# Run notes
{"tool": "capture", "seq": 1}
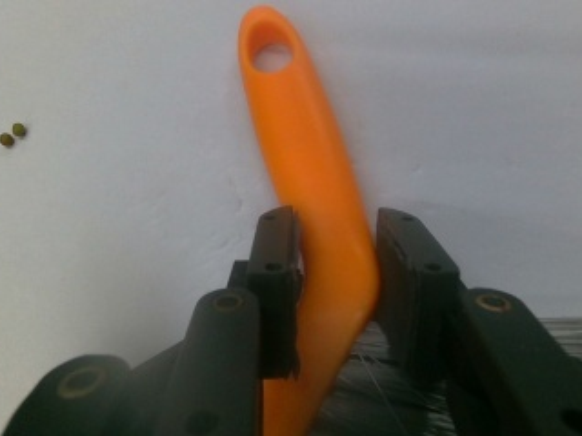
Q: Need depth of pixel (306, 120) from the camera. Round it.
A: about 10 cm
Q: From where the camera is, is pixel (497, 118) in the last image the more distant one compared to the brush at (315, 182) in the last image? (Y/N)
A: Y
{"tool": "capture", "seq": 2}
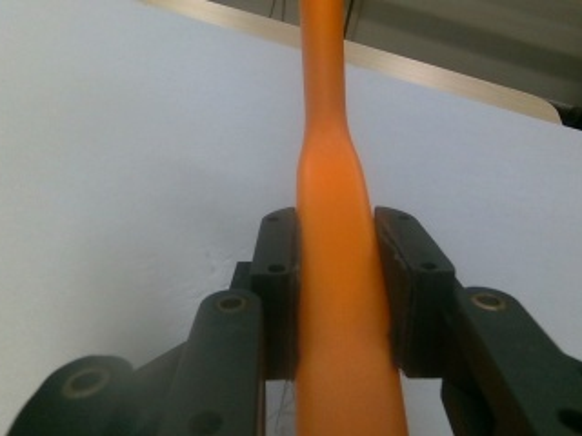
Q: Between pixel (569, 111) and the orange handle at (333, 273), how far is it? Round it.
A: about 151 cm
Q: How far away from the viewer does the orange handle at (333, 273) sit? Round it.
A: about 9 cm
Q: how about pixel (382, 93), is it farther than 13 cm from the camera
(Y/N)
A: Y
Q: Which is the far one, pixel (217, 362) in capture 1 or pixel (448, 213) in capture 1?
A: pixel (448, 213) in capture 1
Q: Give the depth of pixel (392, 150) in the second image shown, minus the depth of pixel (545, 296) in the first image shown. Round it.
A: 16 cm
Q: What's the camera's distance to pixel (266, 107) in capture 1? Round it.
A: about 10 cm
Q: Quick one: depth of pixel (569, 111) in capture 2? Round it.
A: about 126 cm
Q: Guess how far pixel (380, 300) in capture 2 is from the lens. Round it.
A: about 9 cm
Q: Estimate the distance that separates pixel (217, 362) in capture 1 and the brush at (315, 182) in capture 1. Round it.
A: about 5 cm
